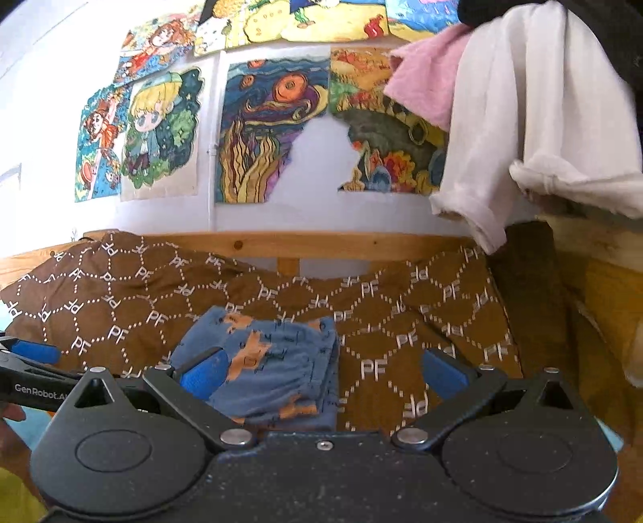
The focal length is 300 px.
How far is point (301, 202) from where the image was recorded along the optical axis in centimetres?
65.8

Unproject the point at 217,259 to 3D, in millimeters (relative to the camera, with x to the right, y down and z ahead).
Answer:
(-221, -38, 590)

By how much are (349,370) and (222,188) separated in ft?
1.710

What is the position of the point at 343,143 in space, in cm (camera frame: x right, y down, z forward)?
(3.9, -29.9, 62.2)

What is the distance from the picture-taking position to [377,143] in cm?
61.5

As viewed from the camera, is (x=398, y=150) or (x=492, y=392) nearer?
(x=492, y=392)

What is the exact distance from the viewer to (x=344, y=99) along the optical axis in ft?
1.953

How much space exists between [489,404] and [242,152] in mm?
700

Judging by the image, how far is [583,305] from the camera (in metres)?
0.364

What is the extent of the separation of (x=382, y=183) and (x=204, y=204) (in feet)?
1.384

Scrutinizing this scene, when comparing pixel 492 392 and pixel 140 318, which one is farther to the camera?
pixel 140 318

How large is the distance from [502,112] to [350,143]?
383mm

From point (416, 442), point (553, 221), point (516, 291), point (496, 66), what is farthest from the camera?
point (553, 221)

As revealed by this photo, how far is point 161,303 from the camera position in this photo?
468mm

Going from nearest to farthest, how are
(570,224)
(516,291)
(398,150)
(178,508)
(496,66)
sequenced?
(178,508)
(496,66)
(516,291)
(570,224)
(398,150)

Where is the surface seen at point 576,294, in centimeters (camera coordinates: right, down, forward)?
(43.4, 2.9, 38.7)

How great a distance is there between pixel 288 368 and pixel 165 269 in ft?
1.143

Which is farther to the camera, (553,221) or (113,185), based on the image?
(113,185)

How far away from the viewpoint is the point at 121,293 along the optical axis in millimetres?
446

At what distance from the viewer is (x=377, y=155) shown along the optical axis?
0.623 metres

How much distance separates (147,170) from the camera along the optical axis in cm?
66.2

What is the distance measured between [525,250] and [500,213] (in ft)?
0.401

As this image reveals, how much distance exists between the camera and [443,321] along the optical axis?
0.378 m
